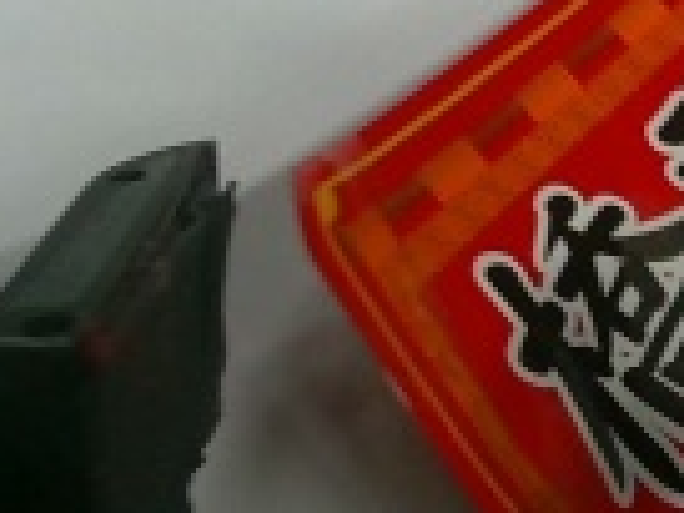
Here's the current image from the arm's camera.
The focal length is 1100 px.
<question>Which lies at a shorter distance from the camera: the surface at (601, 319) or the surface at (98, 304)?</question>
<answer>the surface at (98, 304)</answer>
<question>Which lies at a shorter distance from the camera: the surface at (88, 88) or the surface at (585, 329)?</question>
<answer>the surface at (585, 329)</answer>
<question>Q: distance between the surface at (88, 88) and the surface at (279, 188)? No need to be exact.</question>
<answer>approx. 3 centimeters</answer>
